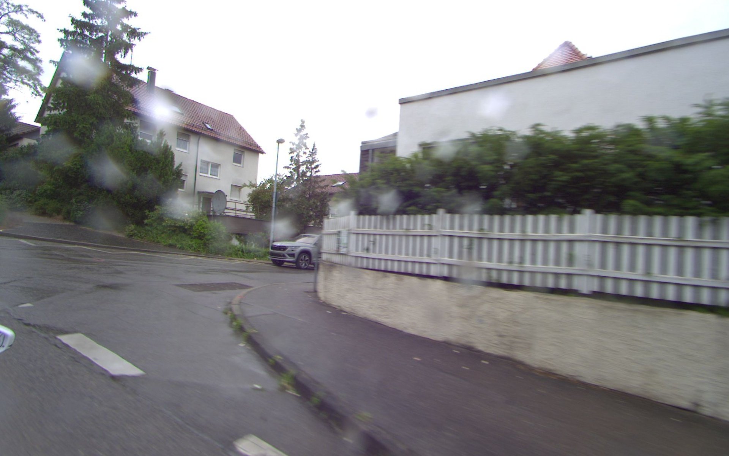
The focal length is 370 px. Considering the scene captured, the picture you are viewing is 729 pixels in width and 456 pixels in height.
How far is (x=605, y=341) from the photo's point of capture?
4.19 metres

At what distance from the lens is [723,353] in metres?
3.66

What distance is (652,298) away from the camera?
4203 millimetres

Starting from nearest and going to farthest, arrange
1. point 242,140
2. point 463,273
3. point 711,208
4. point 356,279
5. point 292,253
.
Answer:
point 711,208
point 463,273
point 356,279
point 292,253
point 242,140

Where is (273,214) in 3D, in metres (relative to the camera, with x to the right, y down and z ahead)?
(-4.75, -1.15, 19.22)

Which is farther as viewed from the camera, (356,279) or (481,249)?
(356,279)

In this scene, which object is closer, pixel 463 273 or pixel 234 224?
pixel 463 273

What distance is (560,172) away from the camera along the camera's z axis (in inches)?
181

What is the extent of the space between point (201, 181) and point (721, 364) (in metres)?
32.8

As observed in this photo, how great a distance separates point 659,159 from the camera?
4.35 m

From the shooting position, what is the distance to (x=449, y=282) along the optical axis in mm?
5182

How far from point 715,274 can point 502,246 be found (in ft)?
6.90

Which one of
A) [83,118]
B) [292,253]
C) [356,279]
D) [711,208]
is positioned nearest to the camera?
[711,208]

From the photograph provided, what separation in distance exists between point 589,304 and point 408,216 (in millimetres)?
2968

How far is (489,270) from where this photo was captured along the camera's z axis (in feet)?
16.3

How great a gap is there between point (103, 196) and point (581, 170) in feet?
63.2

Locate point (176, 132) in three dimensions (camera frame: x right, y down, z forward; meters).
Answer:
(-14.76, -7.94, 29.13)

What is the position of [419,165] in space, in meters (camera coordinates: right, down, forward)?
(0.82, -1.07, 5.77)

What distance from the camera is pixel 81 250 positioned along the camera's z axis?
1167 centimetres

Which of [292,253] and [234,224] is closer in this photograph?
[292,253]

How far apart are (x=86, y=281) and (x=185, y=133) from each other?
25619 mm

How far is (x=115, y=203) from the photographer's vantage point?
16994 mm

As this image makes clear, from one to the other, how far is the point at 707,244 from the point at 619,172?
1.07 m
